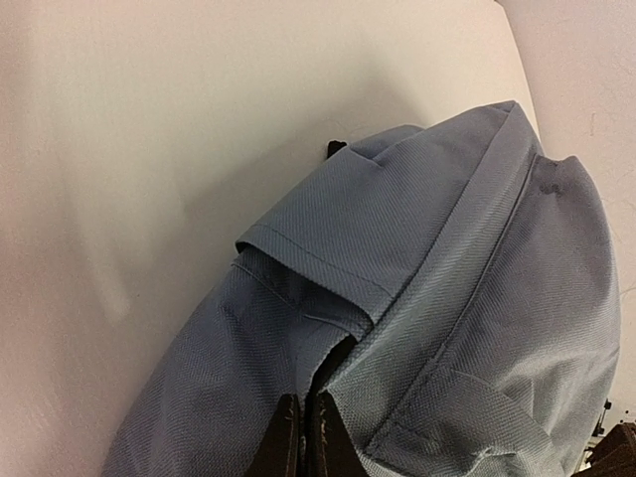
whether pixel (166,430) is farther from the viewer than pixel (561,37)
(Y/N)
N
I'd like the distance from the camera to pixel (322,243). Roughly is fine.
Around 11 cm
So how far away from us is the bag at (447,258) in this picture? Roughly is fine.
Around 11 cm
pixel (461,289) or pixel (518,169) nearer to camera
Pixel (461,289)
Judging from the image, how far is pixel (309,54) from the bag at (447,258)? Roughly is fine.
Around 16 cm
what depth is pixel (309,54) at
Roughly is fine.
Around 20 cm
